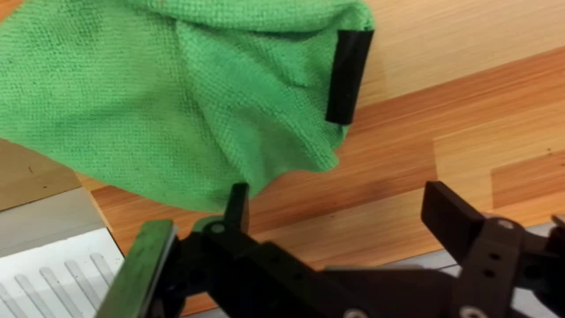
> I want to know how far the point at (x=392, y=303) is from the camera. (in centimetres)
Approximately 8.3 cm.
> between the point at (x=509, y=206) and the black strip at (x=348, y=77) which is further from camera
The point at (x=509, y=206) is further.
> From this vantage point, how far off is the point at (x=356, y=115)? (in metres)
0.181 m.
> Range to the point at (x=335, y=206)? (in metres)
Close to 0.207 m.
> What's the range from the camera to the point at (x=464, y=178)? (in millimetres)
About 201 mm.
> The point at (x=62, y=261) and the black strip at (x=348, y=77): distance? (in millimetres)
Approximately 251 mm.
